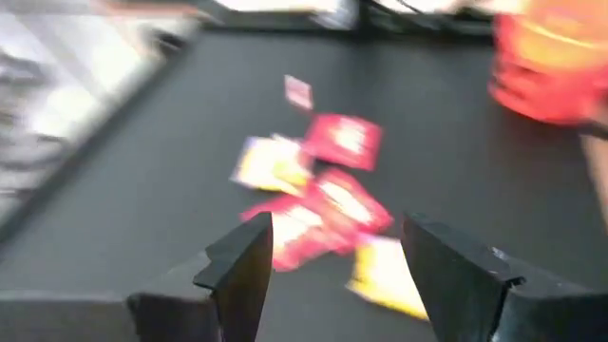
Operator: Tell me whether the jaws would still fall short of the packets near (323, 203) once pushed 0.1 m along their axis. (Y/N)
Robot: Y
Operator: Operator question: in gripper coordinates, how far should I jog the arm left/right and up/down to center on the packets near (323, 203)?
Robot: right: 0.009 m, down: 0.099 m
